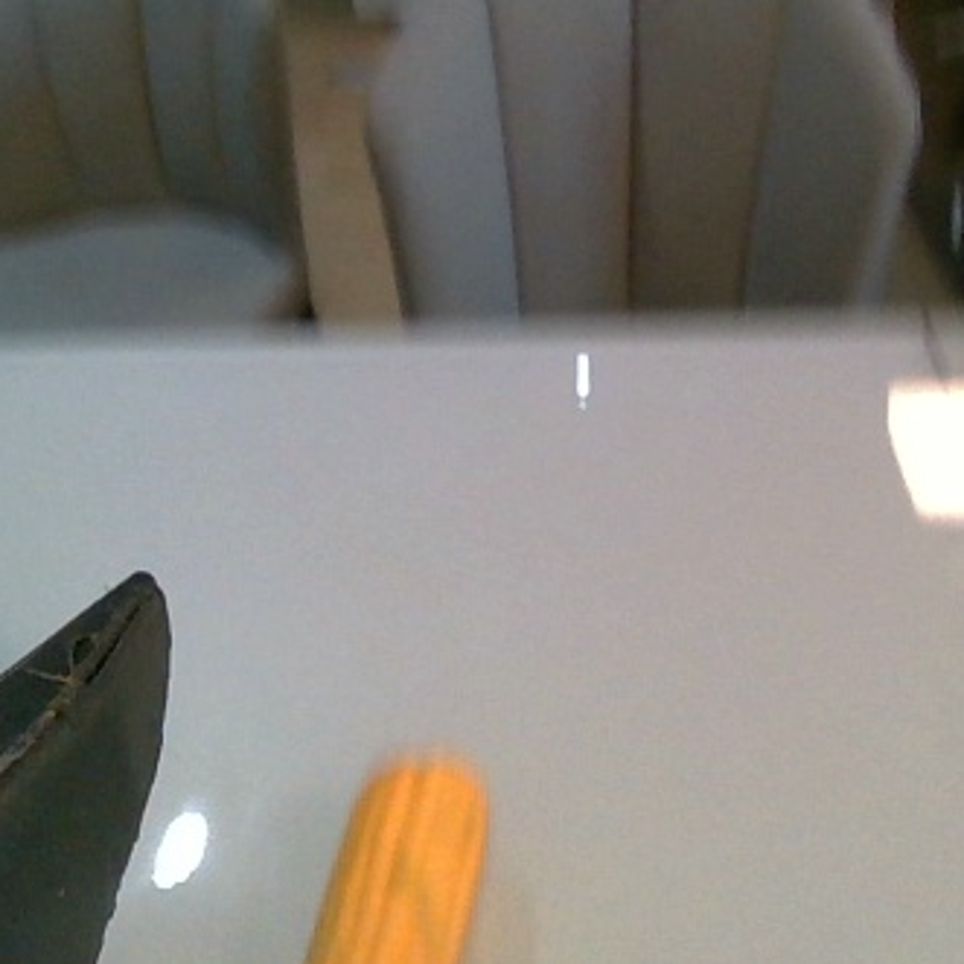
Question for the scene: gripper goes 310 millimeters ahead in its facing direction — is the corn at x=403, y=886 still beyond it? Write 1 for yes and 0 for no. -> 0
